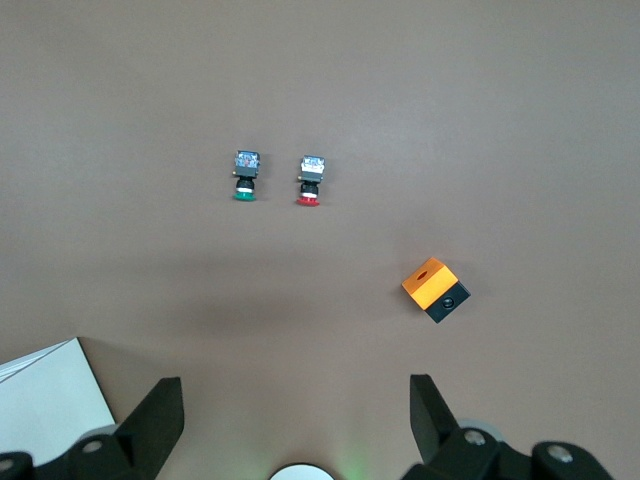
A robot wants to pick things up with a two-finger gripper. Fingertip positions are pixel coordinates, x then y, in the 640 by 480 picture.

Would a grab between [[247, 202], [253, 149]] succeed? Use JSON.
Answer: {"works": true}

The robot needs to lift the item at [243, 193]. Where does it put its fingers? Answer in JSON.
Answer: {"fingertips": [[231, 173], [264, 178]]}

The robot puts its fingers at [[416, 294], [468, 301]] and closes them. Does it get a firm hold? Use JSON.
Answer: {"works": false, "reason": "finger_hits_object"}

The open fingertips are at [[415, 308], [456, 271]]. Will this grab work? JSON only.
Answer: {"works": true}

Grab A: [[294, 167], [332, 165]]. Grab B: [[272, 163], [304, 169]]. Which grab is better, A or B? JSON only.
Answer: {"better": "A", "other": "finger_hits_object"}

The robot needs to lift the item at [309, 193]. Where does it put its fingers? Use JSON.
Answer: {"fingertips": [[294, 178], [326, 184]]}

